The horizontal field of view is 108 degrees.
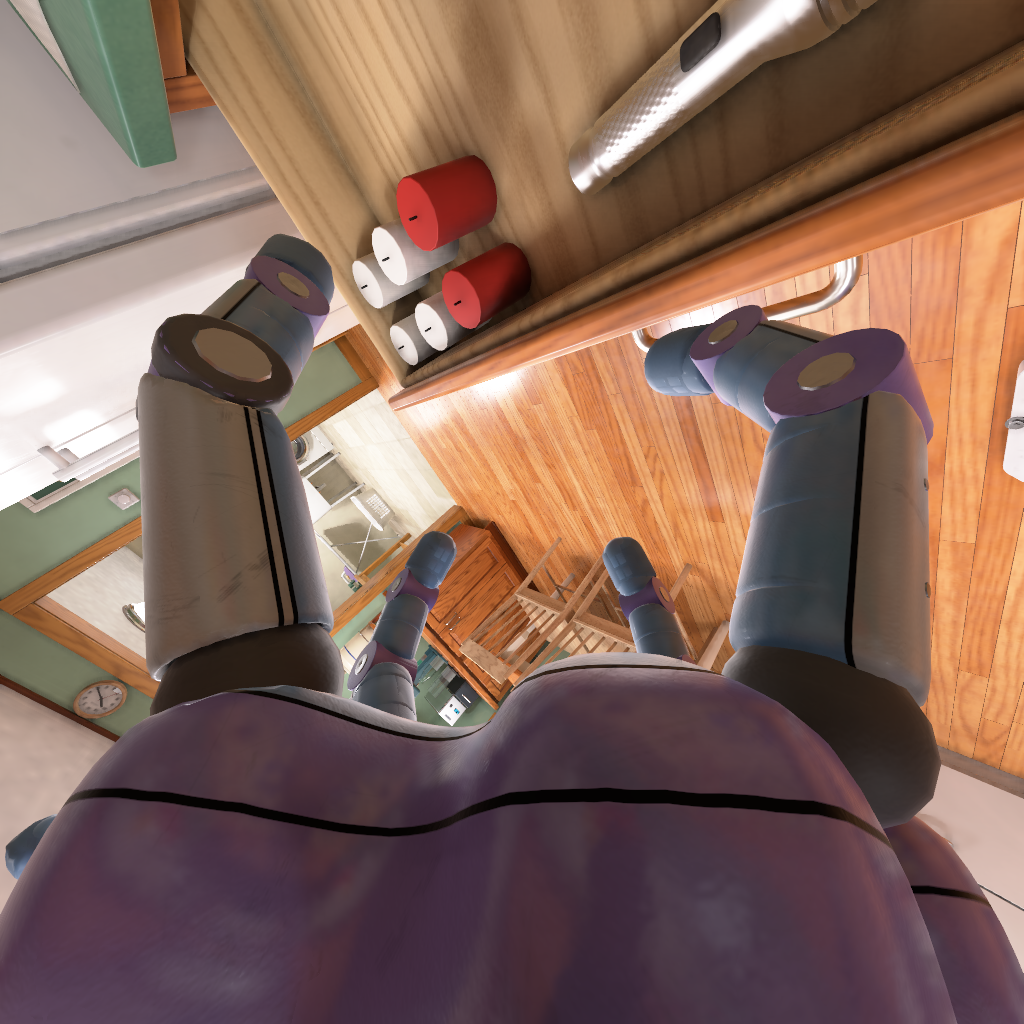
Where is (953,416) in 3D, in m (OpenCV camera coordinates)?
(0.914, -0.198, 0.762)

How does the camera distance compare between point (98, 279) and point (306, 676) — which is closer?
point (306, 676)

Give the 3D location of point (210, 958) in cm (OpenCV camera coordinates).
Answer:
(-2.5, 3.7, 3.1)

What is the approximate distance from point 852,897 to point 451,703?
312.7 cm

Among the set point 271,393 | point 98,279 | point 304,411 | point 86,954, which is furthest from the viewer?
point 304,411

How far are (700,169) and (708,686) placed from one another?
303mm

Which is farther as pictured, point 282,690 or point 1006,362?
point 1006,362

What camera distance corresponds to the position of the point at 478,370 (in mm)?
307

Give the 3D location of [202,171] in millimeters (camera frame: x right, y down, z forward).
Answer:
(-347, -382, 413)

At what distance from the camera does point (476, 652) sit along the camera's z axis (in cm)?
180.5

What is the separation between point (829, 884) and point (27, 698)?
3008 millimetres

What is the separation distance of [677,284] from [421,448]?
9.155 feet

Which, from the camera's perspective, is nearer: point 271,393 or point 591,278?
point 271,393

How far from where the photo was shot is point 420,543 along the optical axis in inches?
7.73

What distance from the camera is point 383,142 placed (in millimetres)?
352

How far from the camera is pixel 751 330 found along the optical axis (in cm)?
9.6

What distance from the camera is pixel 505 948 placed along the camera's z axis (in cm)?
2.2

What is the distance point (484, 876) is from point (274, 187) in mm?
544

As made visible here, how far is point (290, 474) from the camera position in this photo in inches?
2.67

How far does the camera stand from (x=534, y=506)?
2.228 m

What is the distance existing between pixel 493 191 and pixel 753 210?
242 millimetres

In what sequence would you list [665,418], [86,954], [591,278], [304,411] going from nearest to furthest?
[86,954]
[591,278]
[665,418]
[304,411]

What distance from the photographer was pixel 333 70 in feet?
1.106
